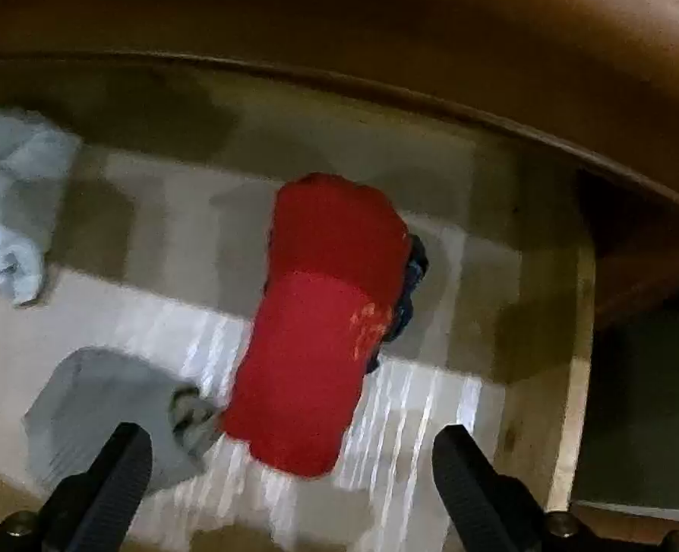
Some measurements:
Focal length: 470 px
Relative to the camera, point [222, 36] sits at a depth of 113 mm.
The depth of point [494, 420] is 232 mm.
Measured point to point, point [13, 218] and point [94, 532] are 205 mm apart.
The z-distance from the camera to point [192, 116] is 280 mm.
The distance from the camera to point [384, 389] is 234 mm.
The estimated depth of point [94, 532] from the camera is 68 mm.
